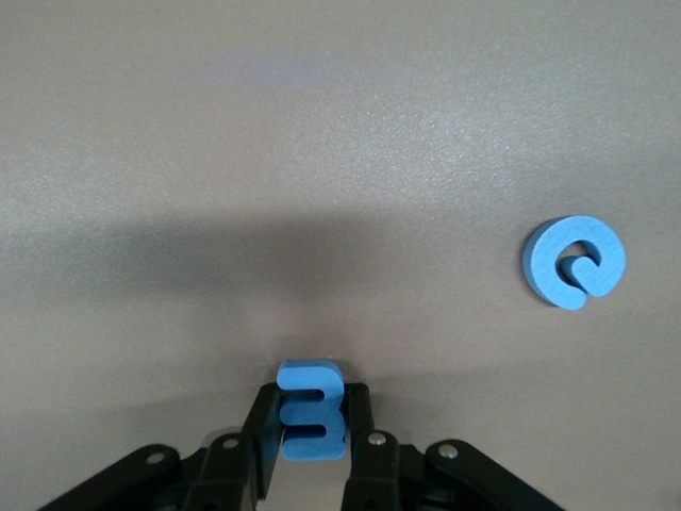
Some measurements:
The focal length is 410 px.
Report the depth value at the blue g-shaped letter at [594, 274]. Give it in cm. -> ~14.1 centimeters
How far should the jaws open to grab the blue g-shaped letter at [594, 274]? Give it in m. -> ~0.032 meters
